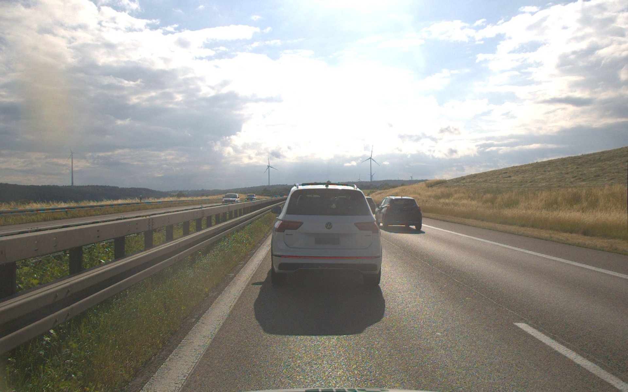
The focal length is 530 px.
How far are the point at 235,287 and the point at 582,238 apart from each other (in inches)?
648

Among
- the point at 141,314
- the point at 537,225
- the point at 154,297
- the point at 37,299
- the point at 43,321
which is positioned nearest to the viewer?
the point at 43,321

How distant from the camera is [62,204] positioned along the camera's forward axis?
36.9 metres

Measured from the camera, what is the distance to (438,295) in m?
7.95

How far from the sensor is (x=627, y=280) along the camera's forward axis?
32.7 feet

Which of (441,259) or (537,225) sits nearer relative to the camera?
(441,259)

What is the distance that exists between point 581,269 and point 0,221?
27463mm

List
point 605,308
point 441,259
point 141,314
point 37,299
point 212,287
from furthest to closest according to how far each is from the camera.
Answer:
point 441,259 > point 212,287 > point 605,308 > point 141,314 > point 37,299

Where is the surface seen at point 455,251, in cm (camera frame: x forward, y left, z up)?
(1456, -375, -154)

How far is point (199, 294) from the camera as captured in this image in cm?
787

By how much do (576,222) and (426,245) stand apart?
12.5 m

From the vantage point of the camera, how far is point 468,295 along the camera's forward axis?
8066mm

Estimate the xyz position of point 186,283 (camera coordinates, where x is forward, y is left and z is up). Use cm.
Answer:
(769, 194, -125)

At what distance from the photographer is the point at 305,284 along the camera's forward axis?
7916mm

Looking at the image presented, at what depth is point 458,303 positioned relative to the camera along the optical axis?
24.3 feet

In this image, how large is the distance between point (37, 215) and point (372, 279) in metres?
29.1

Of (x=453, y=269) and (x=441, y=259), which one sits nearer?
(x=453, y=269)

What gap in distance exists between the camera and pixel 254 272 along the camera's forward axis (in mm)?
10127

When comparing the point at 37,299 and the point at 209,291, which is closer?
the point at 37,299

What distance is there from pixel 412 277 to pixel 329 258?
2617 mm

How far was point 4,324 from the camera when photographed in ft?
11.2

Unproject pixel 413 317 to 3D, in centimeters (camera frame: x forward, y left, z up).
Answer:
(661, -118, -148)

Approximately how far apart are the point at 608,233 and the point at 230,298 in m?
19.6
